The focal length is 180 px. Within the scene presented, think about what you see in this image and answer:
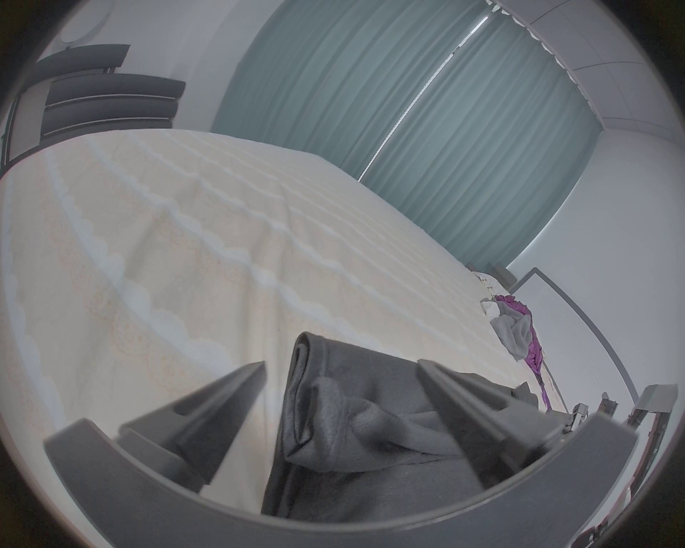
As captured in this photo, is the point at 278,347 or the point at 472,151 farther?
the point at 472,151

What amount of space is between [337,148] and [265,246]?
5.282ft

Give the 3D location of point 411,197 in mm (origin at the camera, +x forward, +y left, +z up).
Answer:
(1471, -603, 663)

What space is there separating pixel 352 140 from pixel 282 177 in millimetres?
1365

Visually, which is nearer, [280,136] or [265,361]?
[265,361]

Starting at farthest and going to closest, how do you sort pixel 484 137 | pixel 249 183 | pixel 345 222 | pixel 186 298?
1. pixel 484 137
2. pixel 345 222
3. pixel 249 183
4. pixel 186 298

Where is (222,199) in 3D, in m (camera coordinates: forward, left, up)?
(0.183, 0.139, 0.087)

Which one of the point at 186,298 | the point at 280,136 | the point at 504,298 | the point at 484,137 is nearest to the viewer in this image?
the point at 186,298

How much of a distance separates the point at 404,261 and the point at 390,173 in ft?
4.386

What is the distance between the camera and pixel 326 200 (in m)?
0.391

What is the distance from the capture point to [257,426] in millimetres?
71

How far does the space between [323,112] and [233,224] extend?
5.674ft

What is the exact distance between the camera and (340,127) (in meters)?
1.308

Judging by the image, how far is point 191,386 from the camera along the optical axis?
66 millimetres

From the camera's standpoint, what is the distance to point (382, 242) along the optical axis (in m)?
0.398

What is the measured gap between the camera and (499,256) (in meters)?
1.572

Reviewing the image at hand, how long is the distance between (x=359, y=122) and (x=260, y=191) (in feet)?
5.059

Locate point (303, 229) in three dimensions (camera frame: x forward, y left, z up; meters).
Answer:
(0.237, 0.050, 0.058)

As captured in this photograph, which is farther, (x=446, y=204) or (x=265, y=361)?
(x=446, y=204)

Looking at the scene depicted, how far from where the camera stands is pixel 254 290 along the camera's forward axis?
0.425ft

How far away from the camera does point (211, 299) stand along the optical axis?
0.104 meters

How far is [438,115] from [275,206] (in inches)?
66.82

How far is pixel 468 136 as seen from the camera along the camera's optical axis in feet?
3.628
